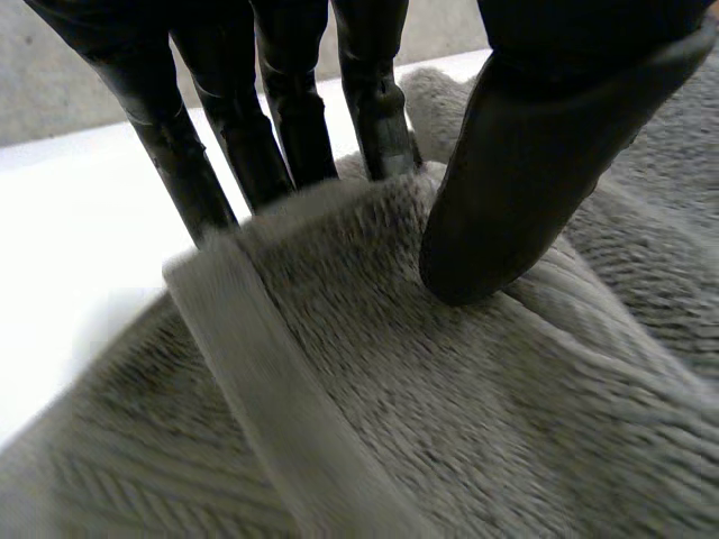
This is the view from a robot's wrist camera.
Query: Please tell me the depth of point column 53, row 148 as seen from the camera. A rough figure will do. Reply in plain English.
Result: In this image, the depth of point column 53, row 148 is roughly 45 cm.
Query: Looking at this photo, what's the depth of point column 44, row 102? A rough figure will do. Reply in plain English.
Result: Relative to the camera, point column 44, row 102 sits at a depth of 50 cm.
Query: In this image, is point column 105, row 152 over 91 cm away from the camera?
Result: no
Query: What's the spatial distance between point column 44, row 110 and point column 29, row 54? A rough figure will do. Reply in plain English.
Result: In the real scene, point column 44, row 110 and point column 29, row 54 are separated by 6 cm, point to point.
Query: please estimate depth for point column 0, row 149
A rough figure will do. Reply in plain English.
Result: The camera sees point column 0, row 149 at a depth of 48 cm.
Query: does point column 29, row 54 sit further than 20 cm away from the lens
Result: yes
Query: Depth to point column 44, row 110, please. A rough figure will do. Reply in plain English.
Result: Looking through the camera, point column 44, row 110 is about 50 cm away.
